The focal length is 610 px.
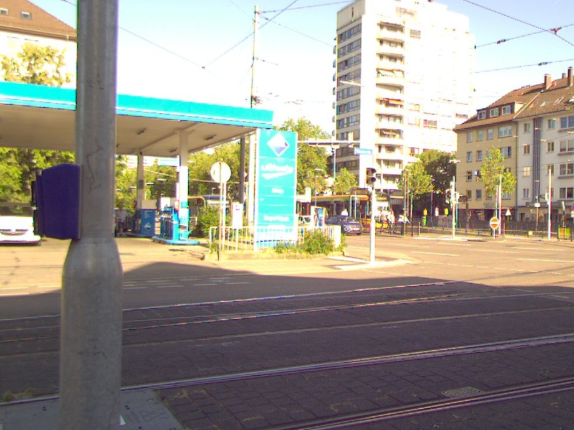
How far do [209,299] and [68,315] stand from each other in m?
2.06

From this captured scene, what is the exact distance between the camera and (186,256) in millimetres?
17765

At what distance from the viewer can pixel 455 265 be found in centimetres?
1598

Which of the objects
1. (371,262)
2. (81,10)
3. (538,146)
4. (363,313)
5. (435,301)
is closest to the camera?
(81,10)

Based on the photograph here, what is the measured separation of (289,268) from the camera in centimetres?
1586

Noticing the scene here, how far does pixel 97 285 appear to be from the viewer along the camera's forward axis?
1188cm

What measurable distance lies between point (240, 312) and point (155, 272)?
6860mm

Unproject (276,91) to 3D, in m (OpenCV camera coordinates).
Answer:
(-0.45, -5.94, 30.79)

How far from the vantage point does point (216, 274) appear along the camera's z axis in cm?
1425

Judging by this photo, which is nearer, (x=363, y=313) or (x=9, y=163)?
(x=363, y=313)

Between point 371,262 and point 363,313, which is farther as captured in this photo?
point 371,262

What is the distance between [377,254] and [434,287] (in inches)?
368

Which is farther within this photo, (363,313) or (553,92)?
(553,92)

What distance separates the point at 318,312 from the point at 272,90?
78.3 feet

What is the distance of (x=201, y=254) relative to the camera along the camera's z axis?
18107mm

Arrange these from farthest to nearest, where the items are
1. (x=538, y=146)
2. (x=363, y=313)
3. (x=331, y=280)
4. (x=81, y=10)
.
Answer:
(x=538, y=146), (x=331, y=280), (x=363, y=313), (x=81, y=10)

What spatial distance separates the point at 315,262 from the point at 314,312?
9.02 metres

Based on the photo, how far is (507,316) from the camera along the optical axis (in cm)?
777

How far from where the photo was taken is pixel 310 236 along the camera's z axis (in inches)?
767

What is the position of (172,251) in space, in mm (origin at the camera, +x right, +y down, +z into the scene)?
(-3509, 1089, 19795)

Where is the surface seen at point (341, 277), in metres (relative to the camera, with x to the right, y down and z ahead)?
(1.18, 1.27, 12.91)

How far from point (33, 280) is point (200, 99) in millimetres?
11339

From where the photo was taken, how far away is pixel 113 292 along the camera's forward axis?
35.3ft
